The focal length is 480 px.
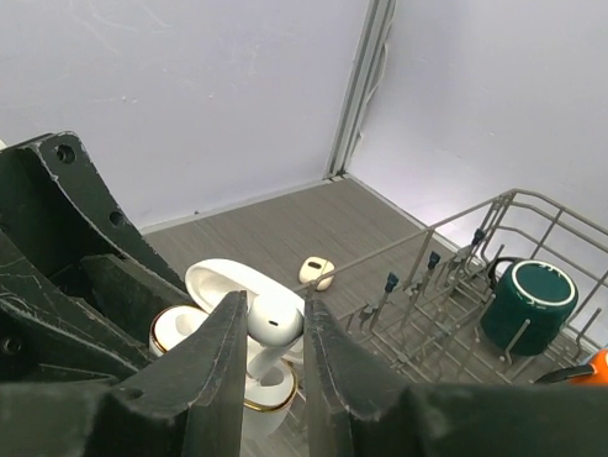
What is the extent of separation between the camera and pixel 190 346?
0.098 metres

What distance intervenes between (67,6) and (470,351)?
1.968ft

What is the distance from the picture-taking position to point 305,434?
47.4 centimetres

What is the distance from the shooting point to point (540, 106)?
0.680m

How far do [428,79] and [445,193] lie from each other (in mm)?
188

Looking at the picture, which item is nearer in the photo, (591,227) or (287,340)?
(287,340)

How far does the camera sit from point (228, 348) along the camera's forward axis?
0.104m

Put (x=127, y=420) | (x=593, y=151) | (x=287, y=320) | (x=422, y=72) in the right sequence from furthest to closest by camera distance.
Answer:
1. (x=422, y=72)
2. (x=593, y=151)
3. (x=287, y=320)
4. (x=127, y=420)

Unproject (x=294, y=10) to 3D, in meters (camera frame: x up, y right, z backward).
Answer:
(0.318, -0.015, -0.722)

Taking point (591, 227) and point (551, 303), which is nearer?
point (551, 303)

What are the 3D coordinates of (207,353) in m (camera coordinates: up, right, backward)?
(-0.025, -0.019, -0.094)

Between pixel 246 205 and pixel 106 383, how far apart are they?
0.632 meters

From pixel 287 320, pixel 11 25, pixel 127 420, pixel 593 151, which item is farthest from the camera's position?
pixel 593 151

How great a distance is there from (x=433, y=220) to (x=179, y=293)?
74.3 centimetres

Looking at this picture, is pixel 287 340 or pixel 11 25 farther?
pixel 11 25

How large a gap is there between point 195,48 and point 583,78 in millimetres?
502

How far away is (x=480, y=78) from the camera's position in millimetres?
739

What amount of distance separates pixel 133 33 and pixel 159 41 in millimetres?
36

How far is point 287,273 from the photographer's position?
66.8 centimetres

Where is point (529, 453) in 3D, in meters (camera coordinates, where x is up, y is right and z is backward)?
(-0.014, 0.014, -0.030)

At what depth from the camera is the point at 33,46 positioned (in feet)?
1.715

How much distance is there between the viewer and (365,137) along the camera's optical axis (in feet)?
3.113

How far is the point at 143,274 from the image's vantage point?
179 millimetres
